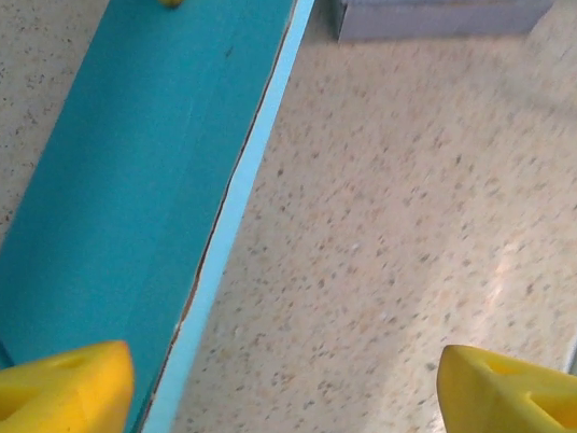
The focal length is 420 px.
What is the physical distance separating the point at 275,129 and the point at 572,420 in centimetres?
21.8

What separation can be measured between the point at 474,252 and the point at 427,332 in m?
0.054

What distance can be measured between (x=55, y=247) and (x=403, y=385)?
0.183 meters

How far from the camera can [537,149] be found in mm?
265

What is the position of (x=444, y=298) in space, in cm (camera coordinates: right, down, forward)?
(8.7, 4.6, 23.6)

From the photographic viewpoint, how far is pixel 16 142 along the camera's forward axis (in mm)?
254

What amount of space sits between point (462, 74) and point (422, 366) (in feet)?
0.614

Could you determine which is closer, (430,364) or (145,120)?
(145,120)

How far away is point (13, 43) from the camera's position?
27.4 centimetres

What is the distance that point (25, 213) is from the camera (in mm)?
217

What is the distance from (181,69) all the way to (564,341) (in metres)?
0.240

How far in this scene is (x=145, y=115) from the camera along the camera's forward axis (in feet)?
0.501

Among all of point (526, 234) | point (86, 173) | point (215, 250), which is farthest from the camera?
point (526, 234)

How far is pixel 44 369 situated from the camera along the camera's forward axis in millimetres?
75

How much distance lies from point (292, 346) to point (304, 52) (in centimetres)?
18.7

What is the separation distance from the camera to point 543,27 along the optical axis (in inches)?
11.47

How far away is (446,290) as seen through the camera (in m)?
0.238

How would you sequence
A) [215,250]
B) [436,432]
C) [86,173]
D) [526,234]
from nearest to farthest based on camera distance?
[215,250] < [86,173] < [436,432] < [526,234]

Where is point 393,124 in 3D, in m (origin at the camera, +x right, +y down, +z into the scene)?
(0.066, -0.058, 0.266)

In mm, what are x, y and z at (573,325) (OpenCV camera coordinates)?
(158, 61, 234)

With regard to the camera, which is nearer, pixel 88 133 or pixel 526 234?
pixel 88 133

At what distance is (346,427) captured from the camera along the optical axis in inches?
8.51

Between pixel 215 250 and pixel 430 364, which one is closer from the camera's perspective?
pixel 215 250
